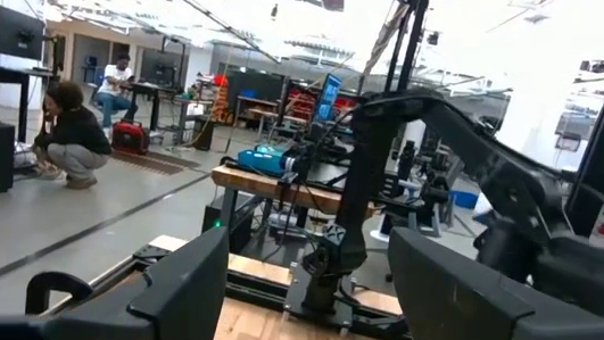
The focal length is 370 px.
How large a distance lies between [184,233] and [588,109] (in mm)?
4842

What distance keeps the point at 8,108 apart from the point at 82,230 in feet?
6.750

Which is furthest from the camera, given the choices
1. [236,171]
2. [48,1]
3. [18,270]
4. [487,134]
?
[48,1]

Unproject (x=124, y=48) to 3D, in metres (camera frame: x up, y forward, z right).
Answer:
(1.724, 5.115, -2.516)

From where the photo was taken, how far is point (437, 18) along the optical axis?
194.97 inches

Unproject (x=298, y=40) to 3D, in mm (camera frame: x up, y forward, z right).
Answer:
(1809, 5205, -54)

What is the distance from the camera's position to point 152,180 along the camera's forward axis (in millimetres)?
4184

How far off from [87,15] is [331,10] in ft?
11.049

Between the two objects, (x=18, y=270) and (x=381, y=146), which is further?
(x=18, y=270)

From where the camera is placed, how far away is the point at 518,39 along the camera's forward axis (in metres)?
4.737

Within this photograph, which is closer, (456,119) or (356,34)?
(456,119)

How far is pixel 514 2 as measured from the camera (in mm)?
4501

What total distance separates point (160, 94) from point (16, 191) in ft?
8.617

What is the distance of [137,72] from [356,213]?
537.2cm

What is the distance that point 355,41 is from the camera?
514.6 cm

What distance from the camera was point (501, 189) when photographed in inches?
19.21

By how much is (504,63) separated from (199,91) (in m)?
4.091

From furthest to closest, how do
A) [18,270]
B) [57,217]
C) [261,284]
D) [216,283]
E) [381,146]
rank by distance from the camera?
[57,217], [18,270], [261,284], [381,146], [216,283]

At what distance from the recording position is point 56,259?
2.169m

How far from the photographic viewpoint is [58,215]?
109.30 inches

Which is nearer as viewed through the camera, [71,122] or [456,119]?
[456,119]

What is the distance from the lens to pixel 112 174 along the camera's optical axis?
408.0 centimetres

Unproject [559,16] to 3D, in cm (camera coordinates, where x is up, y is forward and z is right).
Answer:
(177.8, 445.5, 297.8)
